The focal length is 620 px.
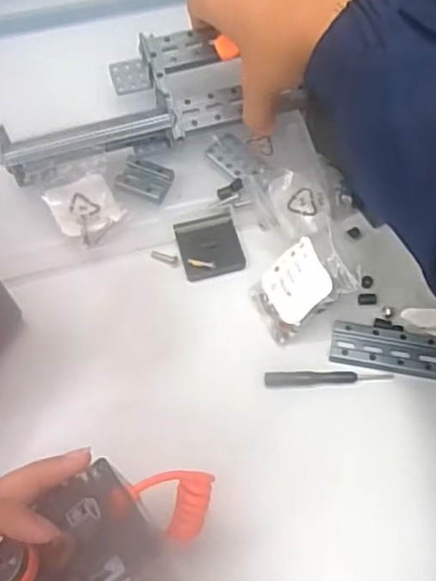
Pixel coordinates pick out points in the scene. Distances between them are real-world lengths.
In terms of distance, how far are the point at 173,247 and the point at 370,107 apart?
167 millimetres

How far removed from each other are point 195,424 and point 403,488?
117 mm

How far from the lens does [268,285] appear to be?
360 millimetres

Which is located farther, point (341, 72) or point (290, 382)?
point (290, 382)

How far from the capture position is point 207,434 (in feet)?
1.10

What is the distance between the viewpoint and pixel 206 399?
348 mm

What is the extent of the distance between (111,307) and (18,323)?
5.5cm

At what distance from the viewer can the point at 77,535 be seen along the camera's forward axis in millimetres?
230

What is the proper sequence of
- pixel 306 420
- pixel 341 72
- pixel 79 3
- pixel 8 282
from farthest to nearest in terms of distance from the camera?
pixel 79 3, pixel 8 282, pixel 306 420, pixel 341 72

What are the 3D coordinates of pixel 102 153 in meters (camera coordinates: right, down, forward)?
(-0.075, -0.086, 0.419)

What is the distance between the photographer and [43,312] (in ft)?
1.21

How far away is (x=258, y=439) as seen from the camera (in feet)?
1.09

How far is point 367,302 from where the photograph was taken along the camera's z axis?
0.37 meters

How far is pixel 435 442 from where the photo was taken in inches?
12.79

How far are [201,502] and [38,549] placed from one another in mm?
73

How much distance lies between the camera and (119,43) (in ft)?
1.62

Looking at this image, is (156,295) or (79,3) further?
(79,3)

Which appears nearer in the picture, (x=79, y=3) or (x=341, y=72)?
(x=341, y=72)

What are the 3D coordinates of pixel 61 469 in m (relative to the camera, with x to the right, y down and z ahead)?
(-0.065, 0.075, 0.250)

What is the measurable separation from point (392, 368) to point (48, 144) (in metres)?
0.23

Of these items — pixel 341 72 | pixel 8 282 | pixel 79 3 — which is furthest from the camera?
pixel 79 3

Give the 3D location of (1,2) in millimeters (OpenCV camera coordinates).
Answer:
(-159, -208, 491)

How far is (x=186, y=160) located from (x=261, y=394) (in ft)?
0.55
